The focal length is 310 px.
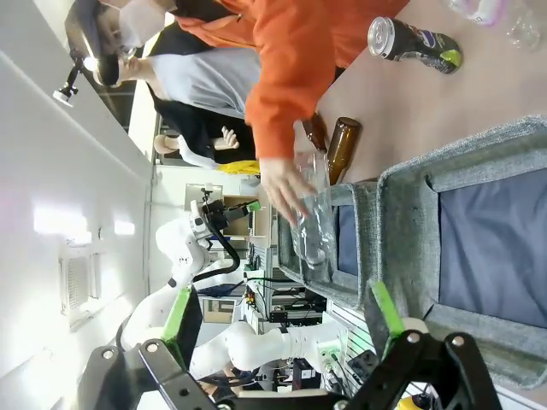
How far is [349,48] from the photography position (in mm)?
646

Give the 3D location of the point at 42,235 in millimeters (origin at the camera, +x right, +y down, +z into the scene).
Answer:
(-1918, 205, 2051)

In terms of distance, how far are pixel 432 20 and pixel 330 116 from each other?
1.539 feet

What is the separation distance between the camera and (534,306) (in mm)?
227

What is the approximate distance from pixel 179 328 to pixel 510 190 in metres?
0.348

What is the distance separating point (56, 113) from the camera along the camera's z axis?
2.155 meters

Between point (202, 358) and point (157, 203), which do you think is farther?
point (157, 203)

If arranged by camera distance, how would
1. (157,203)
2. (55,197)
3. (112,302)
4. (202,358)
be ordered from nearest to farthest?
1. (202,358)
2. (55,197)
3. (112,302)
4. (157,203)

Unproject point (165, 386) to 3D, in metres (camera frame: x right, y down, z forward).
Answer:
(-0.031, 0.051, 0.075)

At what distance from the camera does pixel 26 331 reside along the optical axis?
1.651 metres

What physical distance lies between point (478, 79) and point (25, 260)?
265.2 cm

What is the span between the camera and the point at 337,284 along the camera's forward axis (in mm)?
702

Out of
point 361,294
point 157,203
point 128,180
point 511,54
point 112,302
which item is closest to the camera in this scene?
point 511,54

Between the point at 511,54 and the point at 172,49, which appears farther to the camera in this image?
the point at 172,49

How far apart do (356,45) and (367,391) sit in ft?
2.372

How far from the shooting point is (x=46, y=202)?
2130 millimetres

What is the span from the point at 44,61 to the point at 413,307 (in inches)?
109.87

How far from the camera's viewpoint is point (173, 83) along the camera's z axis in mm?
1099

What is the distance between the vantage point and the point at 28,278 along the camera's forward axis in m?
1.802

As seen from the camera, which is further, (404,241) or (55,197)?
(55,197)

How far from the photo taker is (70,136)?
2472 millimetres

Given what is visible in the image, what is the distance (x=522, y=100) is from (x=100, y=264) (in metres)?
3.926

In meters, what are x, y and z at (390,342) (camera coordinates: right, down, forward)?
(0.041, 0.047, 0.097)
